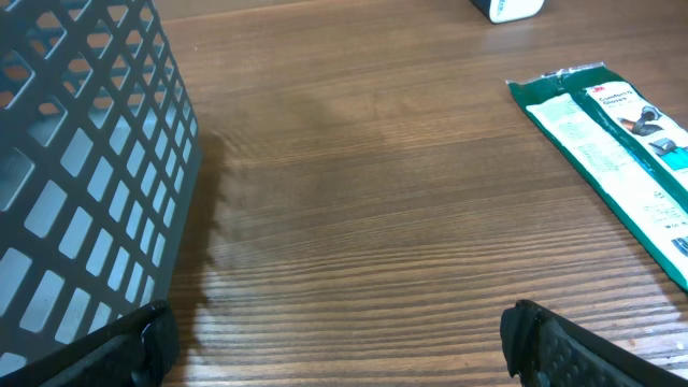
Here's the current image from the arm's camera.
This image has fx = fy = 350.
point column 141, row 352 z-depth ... 3 inches
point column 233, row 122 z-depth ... 17 inches
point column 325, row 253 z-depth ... 13 inches
